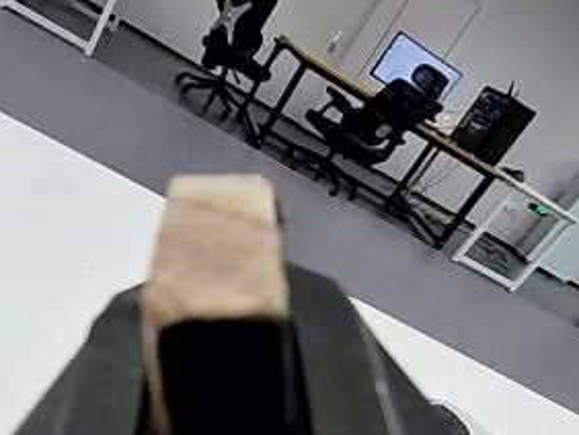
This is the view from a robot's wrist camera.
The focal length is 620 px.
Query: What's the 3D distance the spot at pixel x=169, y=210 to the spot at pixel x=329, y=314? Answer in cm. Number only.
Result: 2.3
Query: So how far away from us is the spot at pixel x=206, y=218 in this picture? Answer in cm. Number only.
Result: 7.4
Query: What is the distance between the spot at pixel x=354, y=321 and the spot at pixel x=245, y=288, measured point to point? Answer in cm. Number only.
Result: 1.5
